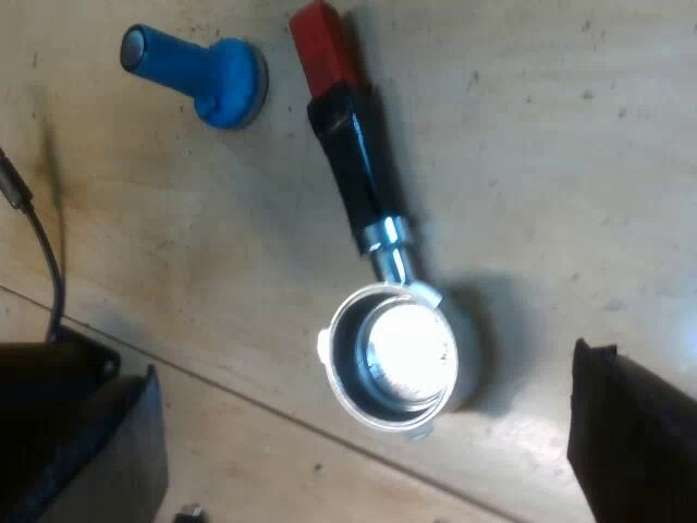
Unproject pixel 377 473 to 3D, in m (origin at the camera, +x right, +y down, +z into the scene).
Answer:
(0.009, 0.092, 0.308)

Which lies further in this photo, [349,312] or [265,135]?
[265,135]

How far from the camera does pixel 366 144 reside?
0.301m

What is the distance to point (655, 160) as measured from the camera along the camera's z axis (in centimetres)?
24.7

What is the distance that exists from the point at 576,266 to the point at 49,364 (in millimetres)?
299

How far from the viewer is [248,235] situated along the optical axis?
0.376 m

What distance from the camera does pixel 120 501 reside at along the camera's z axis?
0.094 m

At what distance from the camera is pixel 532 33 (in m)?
0.281

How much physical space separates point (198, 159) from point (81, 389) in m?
0.157

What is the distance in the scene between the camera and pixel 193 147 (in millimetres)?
412

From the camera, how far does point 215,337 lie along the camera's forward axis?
0.386 m

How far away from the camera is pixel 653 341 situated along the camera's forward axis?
0.790ft

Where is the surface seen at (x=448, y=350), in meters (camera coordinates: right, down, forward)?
(0.036, 0.031, 0.267)

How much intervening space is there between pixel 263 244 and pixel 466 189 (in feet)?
0.418

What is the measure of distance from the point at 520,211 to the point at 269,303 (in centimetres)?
14.9

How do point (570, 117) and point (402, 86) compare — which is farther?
point (402, 86)

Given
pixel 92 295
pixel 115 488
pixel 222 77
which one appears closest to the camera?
pixel 115 488

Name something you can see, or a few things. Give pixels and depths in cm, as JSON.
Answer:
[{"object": "blue tamper", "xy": [212, 71], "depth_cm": 36.0}, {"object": "dark handle", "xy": [359, 163], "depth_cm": 30.1}]
